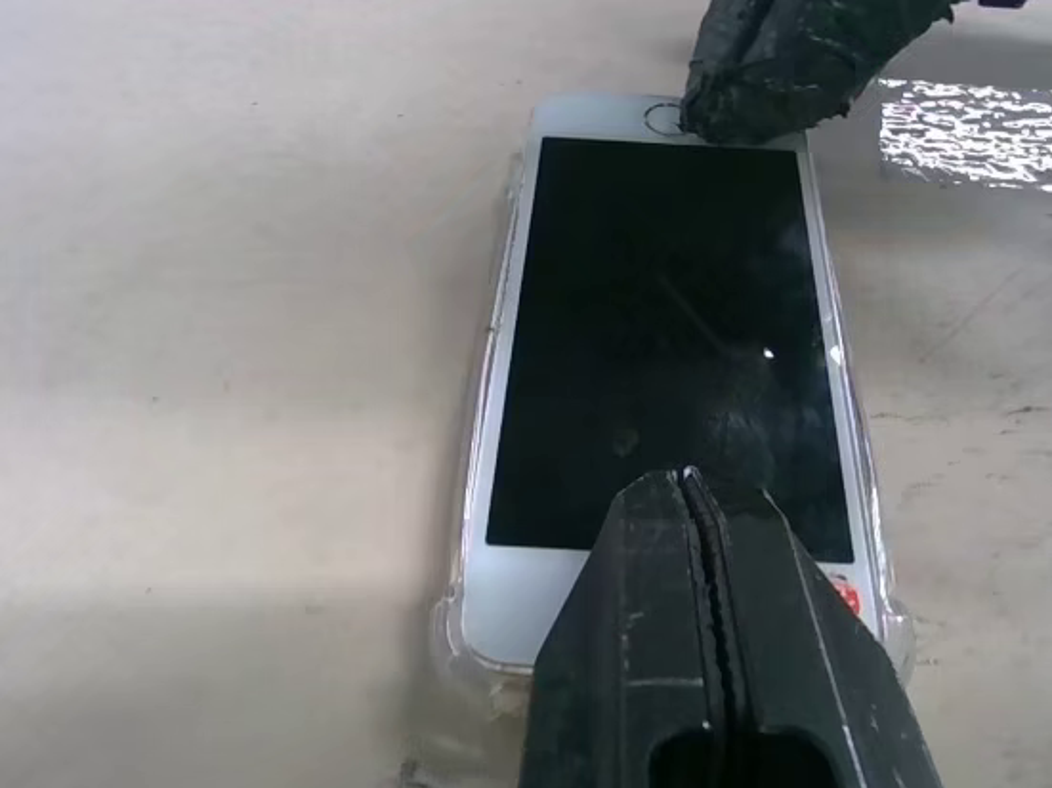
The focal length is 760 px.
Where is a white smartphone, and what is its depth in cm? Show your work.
Position in the image: (669, 313)
Opposite edges: (481, 388), (844, 353)
Size in the image = √((844 − 481)² + (388 − 353)²) = 365 px
True size ≈ 6.0 cm
Distance = focal length × true size ÷ size in the image = 760 × 6.0 ÷ 365 = 12.5 cm
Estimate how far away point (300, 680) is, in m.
0.098
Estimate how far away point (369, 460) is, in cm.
11.9
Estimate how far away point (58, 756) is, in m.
0.092
